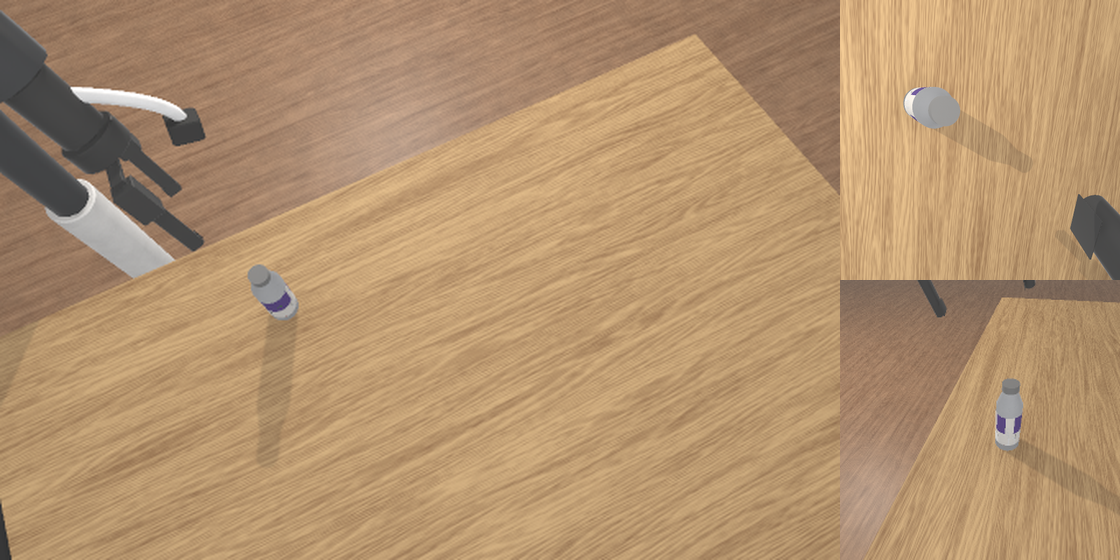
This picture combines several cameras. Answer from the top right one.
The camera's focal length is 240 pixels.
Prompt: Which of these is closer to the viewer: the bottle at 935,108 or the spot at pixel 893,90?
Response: bottle at 935,108

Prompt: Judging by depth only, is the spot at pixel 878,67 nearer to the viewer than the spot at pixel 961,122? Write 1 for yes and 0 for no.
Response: 1

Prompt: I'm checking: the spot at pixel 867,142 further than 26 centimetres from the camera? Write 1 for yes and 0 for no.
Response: 1

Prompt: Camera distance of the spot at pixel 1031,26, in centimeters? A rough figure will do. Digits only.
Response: 41

